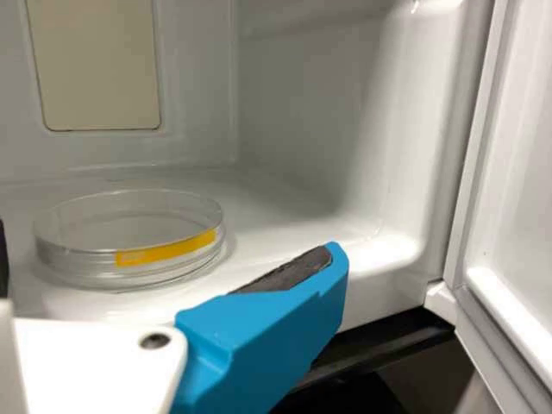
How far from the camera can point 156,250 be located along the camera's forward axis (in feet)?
0.534

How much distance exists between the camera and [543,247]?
154 millimetres

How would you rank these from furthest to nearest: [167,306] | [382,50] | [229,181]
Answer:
1. [229,181]
2. [382,50]
3. [167,306]

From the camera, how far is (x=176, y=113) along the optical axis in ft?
1.202

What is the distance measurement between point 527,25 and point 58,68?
0.331 meters

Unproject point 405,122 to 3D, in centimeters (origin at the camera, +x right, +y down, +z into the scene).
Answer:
(6.7, -4.3, 20.2)

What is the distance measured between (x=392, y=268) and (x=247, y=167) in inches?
8.61

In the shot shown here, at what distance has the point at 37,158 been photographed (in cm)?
34.0

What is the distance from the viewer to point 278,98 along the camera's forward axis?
1.050 ft

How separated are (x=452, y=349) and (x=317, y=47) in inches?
8.09

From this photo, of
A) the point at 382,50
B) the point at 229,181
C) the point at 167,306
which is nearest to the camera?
the point at 167,306

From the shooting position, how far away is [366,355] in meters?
0.189

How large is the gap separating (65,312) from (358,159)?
0.173 metres

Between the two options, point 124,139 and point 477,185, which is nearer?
point 477,185

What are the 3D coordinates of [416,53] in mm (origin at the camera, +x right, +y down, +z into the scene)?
(69, -76, 193)

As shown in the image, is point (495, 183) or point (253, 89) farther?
point (253, 89)

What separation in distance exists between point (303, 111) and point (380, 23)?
0.091 m

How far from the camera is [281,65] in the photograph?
0.310 m

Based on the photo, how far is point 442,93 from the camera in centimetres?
18.2

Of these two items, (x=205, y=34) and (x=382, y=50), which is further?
(x=205, y=34)

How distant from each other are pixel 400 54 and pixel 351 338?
0.481 feet

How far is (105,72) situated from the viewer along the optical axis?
0.337 m

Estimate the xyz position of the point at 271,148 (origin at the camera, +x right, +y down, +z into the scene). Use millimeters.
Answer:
(-4, -50, 340)
